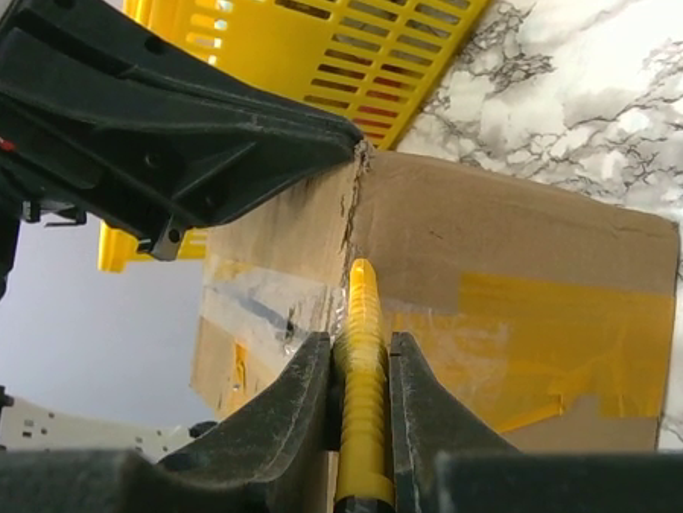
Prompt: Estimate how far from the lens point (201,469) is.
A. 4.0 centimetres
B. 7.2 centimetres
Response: B

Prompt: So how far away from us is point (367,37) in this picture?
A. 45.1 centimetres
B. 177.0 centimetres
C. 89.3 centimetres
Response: A

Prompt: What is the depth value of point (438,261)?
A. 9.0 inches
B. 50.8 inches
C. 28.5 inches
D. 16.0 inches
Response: A

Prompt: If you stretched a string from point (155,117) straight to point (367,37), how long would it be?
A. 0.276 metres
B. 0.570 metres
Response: A

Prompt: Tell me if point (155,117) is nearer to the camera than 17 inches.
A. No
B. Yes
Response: B

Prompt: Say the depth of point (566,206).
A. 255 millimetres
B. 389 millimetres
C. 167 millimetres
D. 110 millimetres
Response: A

